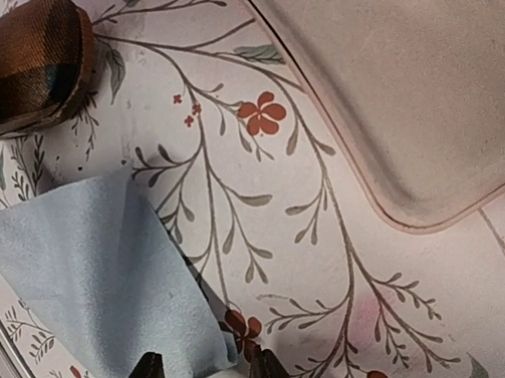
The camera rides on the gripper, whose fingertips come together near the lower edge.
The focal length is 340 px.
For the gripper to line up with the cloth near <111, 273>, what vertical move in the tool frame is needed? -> Up: 14 mm.
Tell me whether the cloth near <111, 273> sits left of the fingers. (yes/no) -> Yes.
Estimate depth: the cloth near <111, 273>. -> Around 112 mm.
